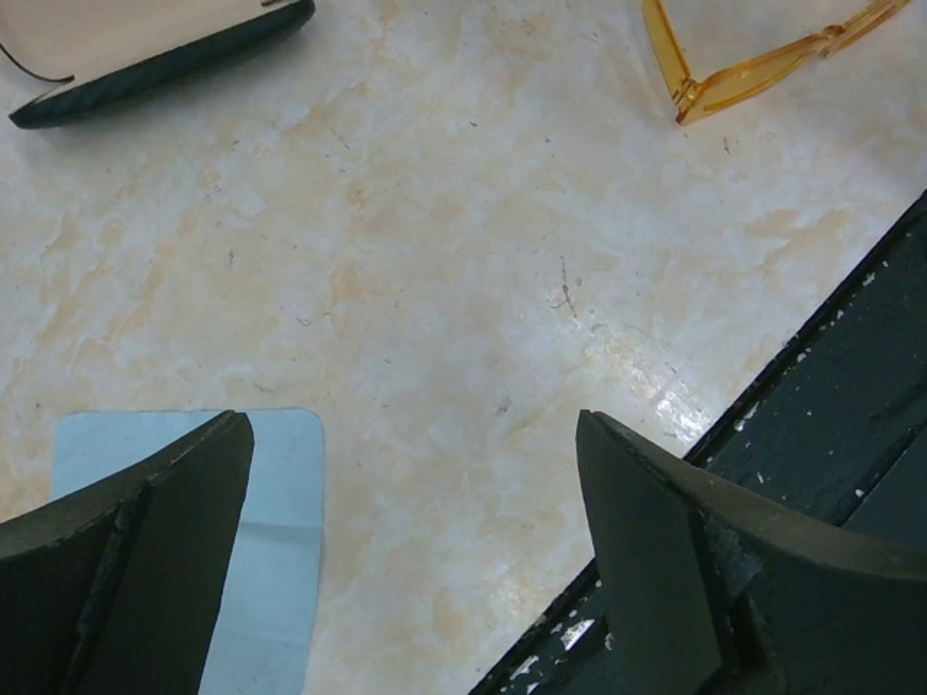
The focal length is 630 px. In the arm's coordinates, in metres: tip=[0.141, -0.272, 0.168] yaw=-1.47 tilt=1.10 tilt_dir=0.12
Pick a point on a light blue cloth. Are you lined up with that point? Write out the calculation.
Light blue cloth: at (105, 440)
Spot straight below the gripper: (425, 461)
Gap right in the image ≈ -0.159 m
Gap up in the image ≈ 0.011 m
Image right, in the arm's axes = (cos(yaw), sin(yaw)) = (cos(-1.47), sin(-1.47)) = (0.101, -0.995)
Image up, in the arm's axes = (-sin(yaw), cos(yaw)) = (0.995, 0.101)
Move = gap right × image right + gap up × image up = -0.159 × (0.101, -0.995) + 0.011 × (0.995, 0.101) = (-0.005, 0.159) m
New position = tip + move = (0.141, -0.272) + (-0.005, 0.159) = (0.136, -0.113) m
Length of the move = √((-0.005)² + 0.159²) = 0.159 m
Lined up (within 0.02 m)? 0.159 ≥ 0.02, so no
